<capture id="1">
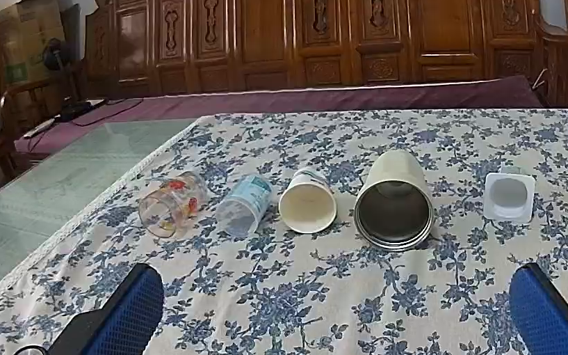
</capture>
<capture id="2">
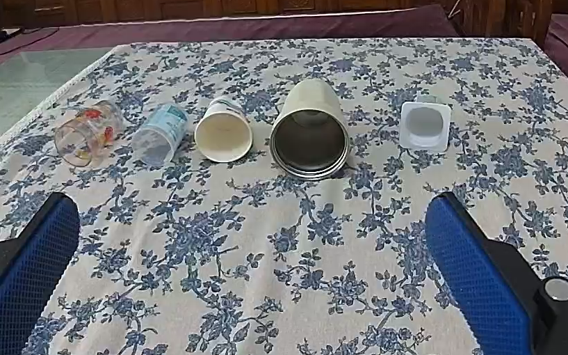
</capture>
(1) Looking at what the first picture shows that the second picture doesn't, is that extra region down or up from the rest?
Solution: Up.
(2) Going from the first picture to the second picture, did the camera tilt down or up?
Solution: Down.
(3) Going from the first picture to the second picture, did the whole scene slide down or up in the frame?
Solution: Up.
